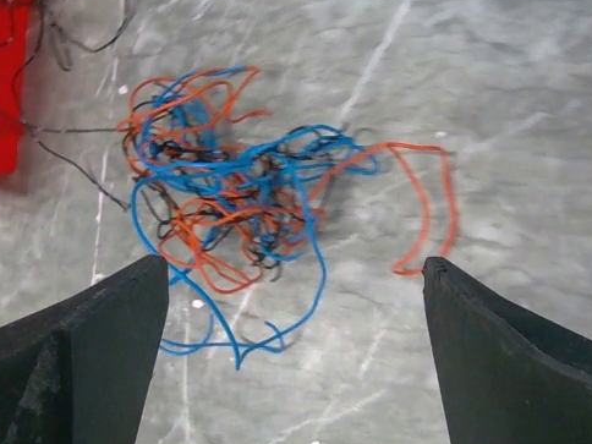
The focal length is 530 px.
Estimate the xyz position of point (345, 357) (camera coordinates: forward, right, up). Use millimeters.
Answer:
(283, 26, -72)

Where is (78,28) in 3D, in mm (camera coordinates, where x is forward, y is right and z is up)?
(350, -144, 128)

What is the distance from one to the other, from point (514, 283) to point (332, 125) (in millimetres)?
119

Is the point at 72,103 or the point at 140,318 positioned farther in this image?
the point at 72,103

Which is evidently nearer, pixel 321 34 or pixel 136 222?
pixel 321 34

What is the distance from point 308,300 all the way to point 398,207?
7.1 cm

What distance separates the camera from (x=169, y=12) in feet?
1.044

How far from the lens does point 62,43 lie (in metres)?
0.358

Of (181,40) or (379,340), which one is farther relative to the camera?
(181,40)

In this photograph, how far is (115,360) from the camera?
0.111 m

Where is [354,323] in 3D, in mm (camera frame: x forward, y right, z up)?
(280, 31, -53)

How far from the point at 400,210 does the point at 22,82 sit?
286mm

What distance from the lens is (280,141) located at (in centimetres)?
28.1

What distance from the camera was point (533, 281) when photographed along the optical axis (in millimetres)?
241

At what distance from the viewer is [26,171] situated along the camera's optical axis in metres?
0.380

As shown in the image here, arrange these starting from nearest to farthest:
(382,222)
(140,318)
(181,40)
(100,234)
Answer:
1. (140,318)
2. (382,222)
3. (181,40)
4. (100,234)

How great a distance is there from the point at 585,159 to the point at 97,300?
21.1 centimetres

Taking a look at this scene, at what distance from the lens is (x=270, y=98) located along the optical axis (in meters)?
0.293

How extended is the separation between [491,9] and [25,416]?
0.243 metres

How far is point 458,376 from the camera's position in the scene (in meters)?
0.113

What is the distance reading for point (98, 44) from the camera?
1.129 ft

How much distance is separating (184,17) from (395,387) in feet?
0.791

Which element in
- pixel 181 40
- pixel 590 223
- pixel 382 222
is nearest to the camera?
pixel 590 223
